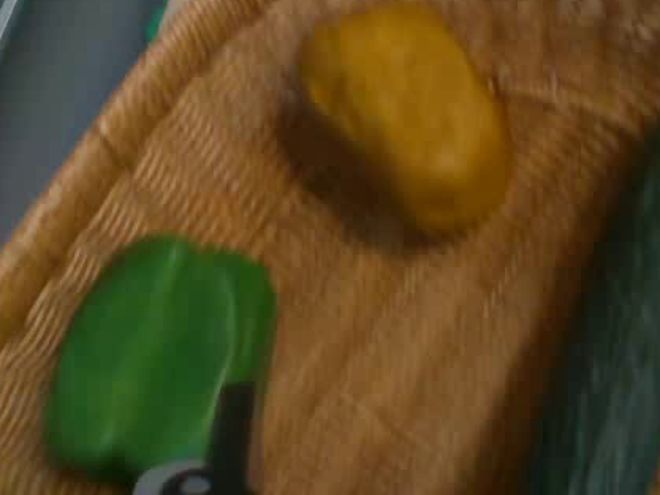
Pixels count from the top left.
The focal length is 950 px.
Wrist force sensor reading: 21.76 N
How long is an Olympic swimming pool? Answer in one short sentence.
An Olympic swimming pool is 50 metres long.
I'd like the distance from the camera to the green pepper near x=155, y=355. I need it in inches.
The green pepper near x=155, y=355 sits about 11.8 inches away.
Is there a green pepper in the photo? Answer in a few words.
Yes, there is one.
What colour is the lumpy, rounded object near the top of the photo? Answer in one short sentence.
It is a brownish yellow.
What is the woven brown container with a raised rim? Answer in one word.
Basket
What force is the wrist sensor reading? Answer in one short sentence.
The wrist force sensor reads 21.76 N.
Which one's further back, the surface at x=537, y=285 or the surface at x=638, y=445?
The surface at x=537, y=285 is deeper.
